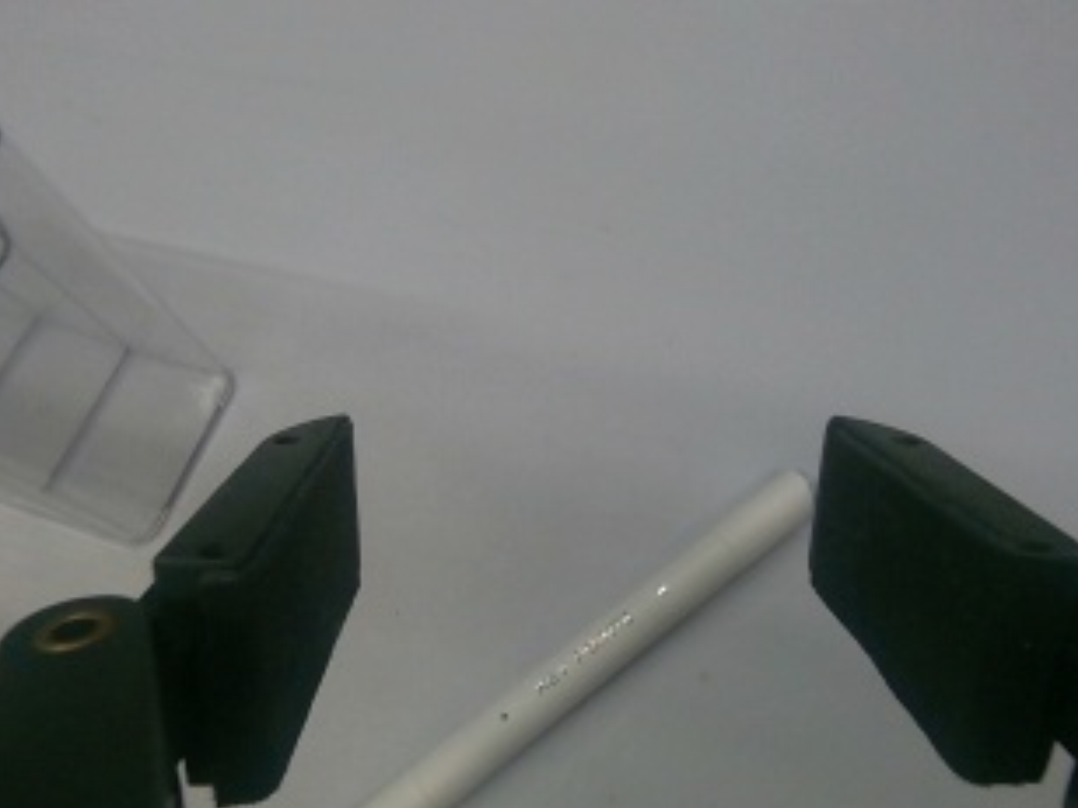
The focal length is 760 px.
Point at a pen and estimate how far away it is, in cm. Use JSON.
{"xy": [607, 659], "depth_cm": 17.8}
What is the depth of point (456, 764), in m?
0.171
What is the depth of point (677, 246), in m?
0.237
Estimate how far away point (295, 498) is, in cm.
7.9
